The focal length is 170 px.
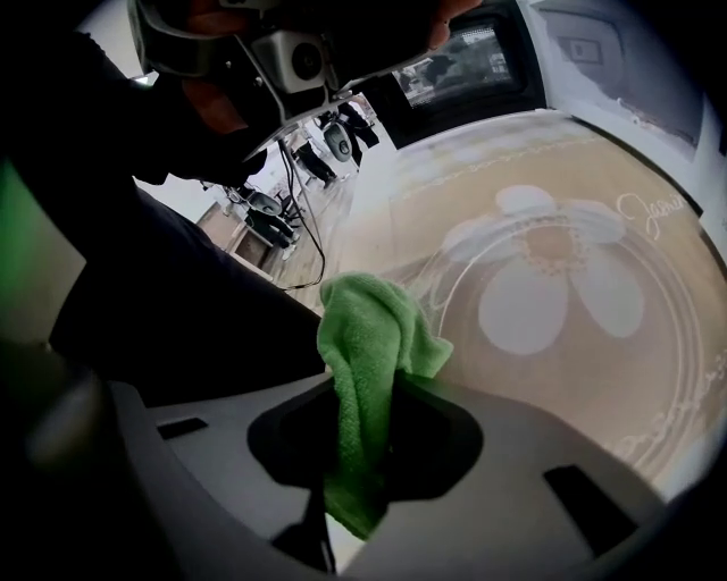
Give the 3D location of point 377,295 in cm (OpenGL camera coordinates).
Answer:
(0.8, -0.4, -10.3)

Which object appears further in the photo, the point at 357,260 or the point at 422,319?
the point at 357,260

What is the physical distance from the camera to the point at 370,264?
20.1cm

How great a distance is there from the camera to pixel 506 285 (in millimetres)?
107

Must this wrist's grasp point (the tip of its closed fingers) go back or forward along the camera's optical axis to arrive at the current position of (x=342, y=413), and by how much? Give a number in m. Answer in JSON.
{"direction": "back", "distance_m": 0.028}

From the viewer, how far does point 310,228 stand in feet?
8.10

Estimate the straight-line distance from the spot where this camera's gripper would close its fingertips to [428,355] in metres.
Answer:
0.05

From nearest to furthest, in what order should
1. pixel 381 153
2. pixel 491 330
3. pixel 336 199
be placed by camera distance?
pixel 491 330 < pixel 381 153 < pixel 336 199

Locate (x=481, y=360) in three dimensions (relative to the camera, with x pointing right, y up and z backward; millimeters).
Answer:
(76, -47, -96)

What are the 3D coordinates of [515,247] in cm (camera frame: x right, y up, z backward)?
(12.4, 3.3, -11.3)

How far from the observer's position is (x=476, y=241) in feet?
0.45

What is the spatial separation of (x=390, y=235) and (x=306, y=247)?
7.232 ft

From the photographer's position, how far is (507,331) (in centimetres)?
9.4

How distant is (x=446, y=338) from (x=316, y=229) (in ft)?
8.11

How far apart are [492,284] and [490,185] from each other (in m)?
0.13

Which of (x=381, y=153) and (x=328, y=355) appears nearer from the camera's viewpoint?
(x=328, y=355)

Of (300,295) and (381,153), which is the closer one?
(381,153)

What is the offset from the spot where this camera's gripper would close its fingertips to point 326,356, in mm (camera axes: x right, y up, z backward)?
(-16, 12, 9)

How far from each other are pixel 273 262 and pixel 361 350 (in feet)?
9.90

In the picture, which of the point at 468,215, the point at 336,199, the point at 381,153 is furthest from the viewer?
the point at 336,199

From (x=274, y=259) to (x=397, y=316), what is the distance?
120.83 inches

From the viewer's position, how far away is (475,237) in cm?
14.0

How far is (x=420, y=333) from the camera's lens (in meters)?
0.11

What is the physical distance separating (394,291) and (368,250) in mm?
125

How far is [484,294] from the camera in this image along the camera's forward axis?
11.4 centimetres

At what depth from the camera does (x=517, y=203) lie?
127mm

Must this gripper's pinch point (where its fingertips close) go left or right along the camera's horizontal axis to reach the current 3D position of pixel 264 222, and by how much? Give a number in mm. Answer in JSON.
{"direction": "left", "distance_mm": 1514}
